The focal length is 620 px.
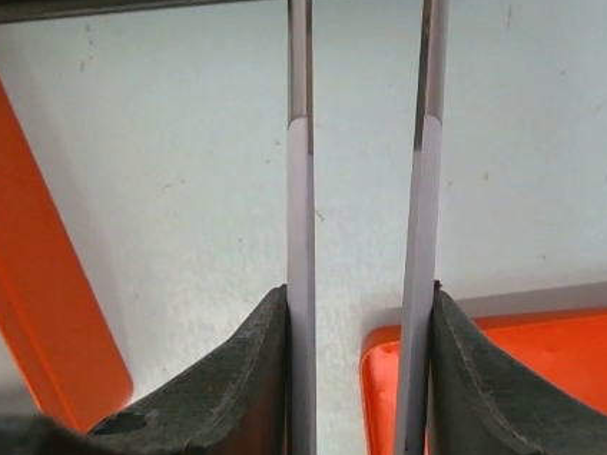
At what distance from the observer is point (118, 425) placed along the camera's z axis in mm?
76

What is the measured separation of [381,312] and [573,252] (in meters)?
0.09

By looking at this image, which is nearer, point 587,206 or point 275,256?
point 587,206

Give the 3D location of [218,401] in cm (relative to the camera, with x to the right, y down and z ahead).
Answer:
(-1.1, 2.3, 8.4)

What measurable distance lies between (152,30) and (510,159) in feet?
0.53

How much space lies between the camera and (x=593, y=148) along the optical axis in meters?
0.25

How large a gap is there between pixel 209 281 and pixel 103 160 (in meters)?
0.07

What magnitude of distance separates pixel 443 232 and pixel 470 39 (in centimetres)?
8.4

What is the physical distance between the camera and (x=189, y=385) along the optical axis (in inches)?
3.58

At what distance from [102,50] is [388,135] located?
0.414 ft

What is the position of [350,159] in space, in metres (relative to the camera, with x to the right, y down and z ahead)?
(0.021, -0.030, 0.270)

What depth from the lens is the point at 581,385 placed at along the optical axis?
0.936ft

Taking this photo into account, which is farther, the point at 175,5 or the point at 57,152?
the point at 57,152

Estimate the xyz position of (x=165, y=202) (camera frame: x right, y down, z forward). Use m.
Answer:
(-0.062, -0.011, 0.289)

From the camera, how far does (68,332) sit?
28.4cm

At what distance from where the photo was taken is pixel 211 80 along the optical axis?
26.8cm

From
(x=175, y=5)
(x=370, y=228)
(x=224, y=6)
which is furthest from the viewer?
(x=370, y=228)

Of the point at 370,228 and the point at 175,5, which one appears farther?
the point at 370,228

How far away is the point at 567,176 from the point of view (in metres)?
0.26

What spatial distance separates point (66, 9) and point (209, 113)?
0.07 metres

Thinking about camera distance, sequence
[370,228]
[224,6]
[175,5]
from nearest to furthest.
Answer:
1. [175,5]
2. [224,6]
3. [370,228]

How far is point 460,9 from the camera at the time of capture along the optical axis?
0.800 ft

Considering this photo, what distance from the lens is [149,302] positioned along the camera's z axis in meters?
0.31
